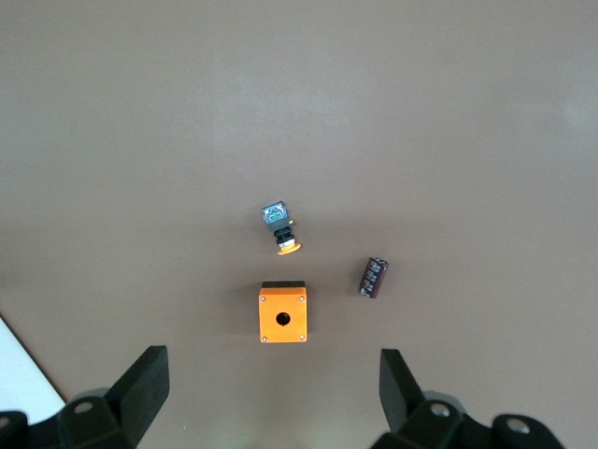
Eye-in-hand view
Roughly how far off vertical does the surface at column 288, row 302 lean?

Approx. 85°

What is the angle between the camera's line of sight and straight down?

Approx. 11°

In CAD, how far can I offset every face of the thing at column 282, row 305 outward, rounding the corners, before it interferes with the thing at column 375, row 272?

Approx. 0.09 metres

